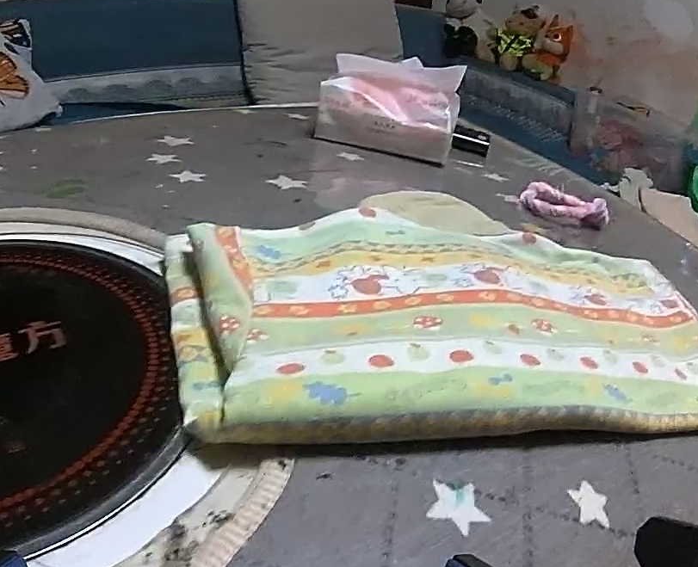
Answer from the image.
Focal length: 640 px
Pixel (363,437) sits 238 mm from the camera.
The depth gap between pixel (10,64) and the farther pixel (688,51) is 419 mm.
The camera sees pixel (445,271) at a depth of 334 mm.
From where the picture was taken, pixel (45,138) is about 515 mm away.
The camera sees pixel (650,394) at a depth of 295 mm.
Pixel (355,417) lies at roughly 234 mm from the camera.
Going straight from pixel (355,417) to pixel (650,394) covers 162 mm.
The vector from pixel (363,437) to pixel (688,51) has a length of 2121 mm.
